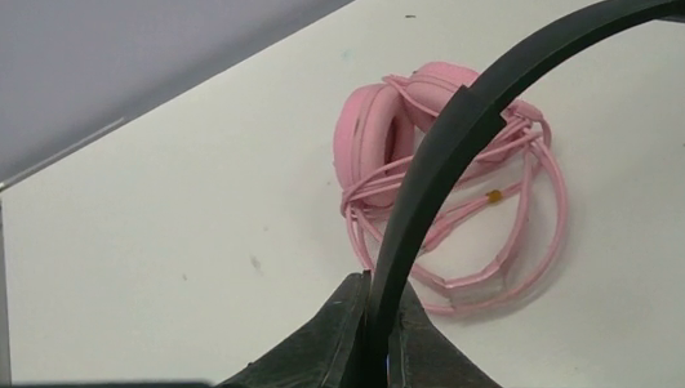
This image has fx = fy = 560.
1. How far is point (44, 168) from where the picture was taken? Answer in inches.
The depth of point (44, 168) is 28.0 in.
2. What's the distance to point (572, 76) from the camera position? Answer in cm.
The range from the camera to point (572, 76) is 52.6 cm.
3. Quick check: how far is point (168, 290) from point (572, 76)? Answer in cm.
Point (168, 290) and point (572, 76) are 44.2 cm apart.
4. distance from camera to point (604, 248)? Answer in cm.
The camera sees point (604, 248) at a depth of 43.1 cm.
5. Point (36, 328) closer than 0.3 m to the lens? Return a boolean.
false
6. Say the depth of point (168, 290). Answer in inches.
Along the camera's viewing axis, point (168, 290) is 21.9 in out.
